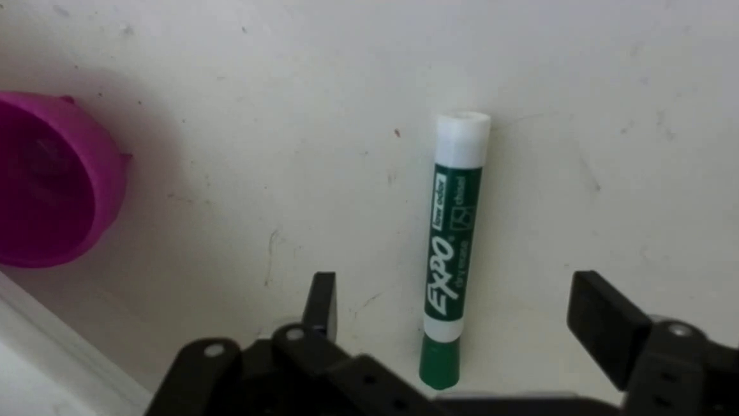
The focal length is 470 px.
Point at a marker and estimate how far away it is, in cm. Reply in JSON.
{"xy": [462, 126], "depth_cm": 15.8}
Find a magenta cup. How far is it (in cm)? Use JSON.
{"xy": [40, 160], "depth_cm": 17.4}
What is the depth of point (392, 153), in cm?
17.8
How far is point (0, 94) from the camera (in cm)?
13.7
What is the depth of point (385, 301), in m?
0.208
